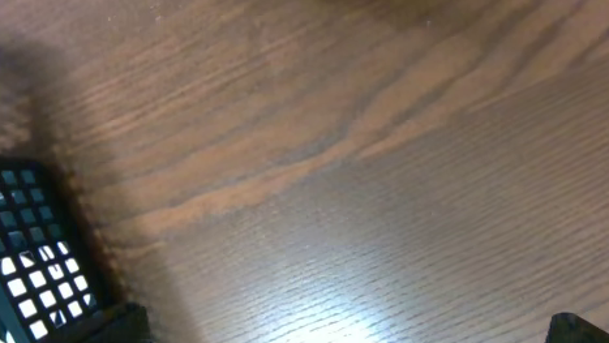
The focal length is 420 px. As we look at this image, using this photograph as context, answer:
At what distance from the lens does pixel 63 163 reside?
0.974ft

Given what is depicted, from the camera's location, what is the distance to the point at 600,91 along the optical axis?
0.243 metres

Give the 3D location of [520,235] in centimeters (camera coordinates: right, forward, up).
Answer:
(13.7, 25.4, -4.0)

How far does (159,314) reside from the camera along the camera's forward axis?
0.293 m

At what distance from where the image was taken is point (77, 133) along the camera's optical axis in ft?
0.965

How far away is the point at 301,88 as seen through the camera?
10.64 inches

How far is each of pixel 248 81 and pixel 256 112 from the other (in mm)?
20

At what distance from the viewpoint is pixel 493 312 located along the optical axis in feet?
0.851

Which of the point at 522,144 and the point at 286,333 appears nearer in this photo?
the point at 522,144

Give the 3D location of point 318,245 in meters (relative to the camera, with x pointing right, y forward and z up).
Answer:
(0.010, 0.274, -0.048)

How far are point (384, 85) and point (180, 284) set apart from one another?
18.7cm

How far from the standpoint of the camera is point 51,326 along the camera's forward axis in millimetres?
236

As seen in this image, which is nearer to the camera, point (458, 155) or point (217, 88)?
point (458, 155)

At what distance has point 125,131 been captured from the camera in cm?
28.9

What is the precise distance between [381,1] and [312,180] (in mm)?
119

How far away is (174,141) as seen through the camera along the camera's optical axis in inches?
11.21

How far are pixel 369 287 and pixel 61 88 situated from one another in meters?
0.240

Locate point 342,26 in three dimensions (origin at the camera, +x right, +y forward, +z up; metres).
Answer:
(0.024, 0.264, 0.090)

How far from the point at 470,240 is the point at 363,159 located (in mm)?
86

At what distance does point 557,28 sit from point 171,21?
0.787ft

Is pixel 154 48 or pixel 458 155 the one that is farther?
pixel 154 48
